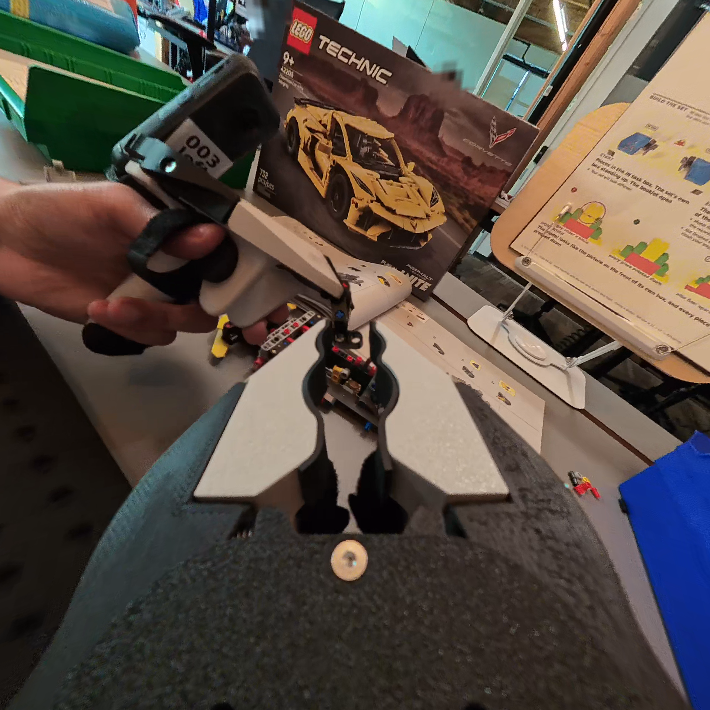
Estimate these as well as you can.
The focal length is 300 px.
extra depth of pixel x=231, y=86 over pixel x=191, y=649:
0.143 metres
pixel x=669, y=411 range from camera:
2.419 metres
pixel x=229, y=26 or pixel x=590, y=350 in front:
Pixel x=590, y=350
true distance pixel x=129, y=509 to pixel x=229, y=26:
4.368 metres
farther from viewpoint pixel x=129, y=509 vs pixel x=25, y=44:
Pixel x=25, y=44
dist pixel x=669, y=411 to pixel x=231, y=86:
3.510 metres
